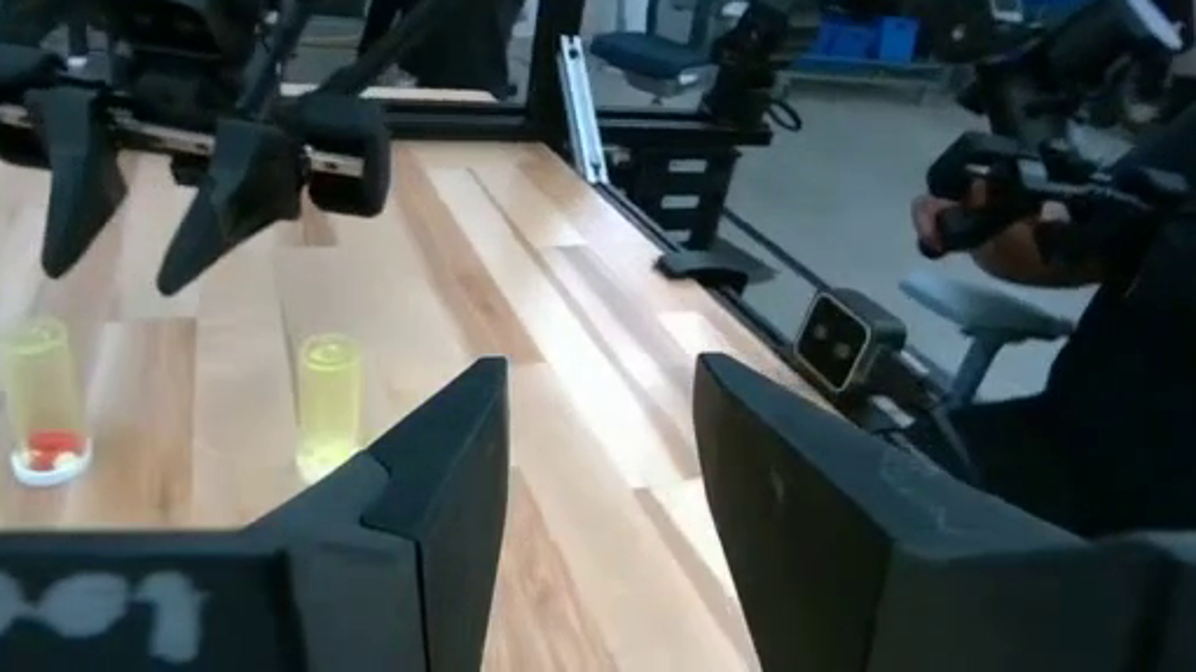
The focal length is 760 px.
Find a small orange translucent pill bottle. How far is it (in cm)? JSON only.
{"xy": [38, 371], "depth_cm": 27.3}
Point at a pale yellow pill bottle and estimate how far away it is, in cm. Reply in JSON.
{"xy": [331, 364], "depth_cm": 28.7}
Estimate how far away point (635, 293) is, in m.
0.500
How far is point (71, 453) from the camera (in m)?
0.296
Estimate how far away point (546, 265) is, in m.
0.518
